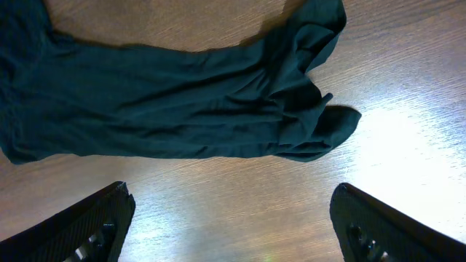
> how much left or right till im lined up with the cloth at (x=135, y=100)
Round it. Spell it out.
Thirteen centimetres left
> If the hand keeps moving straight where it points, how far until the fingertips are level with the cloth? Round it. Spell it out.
Twenty-four centimetres
